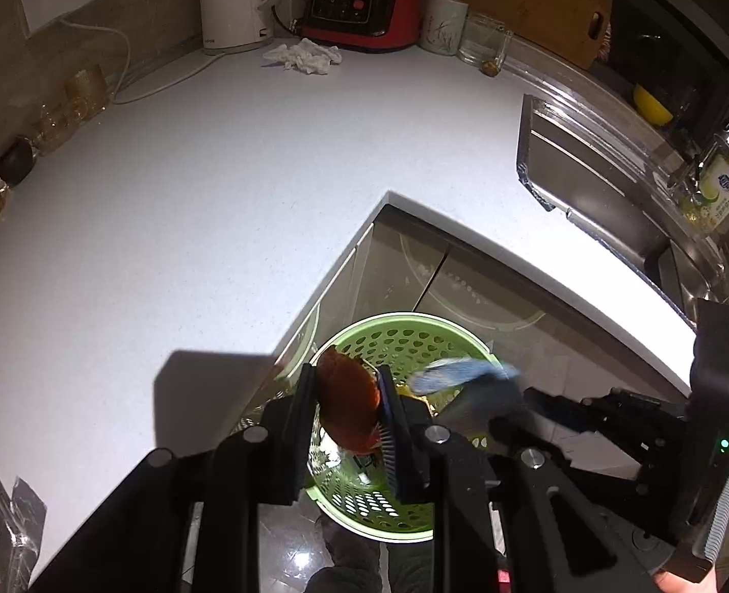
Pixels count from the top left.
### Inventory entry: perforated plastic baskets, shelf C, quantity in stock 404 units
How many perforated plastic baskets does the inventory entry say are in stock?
The entry lists 404 units in stock.

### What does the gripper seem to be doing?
It seems to be dropping a reddish-brown item into a bin.

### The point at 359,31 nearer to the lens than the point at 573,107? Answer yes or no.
yes

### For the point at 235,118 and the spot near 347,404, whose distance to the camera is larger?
point at 235,118

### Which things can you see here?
Counter, sink, green basket, kettle, crumpled tissue, glass, red appliance, gripper

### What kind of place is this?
A kitchen

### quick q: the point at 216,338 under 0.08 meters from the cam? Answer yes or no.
no

